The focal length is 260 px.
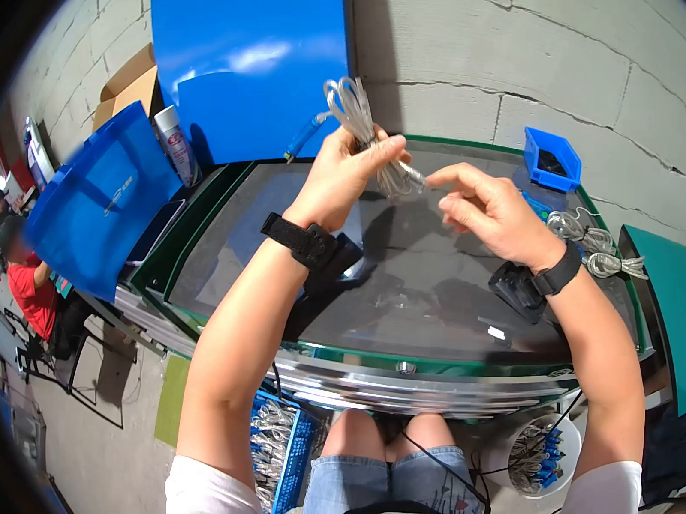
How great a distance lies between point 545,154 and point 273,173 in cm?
56.4

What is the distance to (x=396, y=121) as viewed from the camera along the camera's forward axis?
0.52 metres

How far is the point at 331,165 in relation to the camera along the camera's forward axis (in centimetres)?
21.5

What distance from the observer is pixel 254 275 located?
0.723 ft

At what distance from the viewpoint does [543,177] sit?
0.36 metres

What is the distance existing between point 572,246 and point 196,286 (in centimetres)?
45.0

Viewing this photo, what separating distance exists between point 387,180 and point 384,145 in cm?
4.3

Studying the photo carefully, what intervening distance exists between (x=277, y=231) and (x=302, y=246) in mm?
26

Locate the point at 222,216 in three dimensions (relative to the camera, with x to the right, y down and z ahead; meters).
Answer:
(-0.214, -0.071, 0.427)

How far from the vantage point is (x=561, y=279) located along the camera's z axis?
0.17m

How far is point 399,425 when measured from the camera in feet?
2.37

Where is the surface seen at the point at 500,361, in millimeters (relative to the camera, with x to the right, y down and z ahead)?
(155, 106, 215)

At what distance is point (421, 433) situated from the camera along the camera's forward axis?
47.1 cm

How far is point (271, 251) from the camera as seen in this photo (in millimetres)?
223

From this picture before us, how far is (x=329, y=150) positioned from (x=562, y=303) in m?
0.26

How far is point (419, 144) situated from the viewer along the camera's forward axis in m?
0.50

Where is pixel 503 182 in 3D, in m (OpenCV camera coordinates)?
(0.138, -0.066, 0.193)
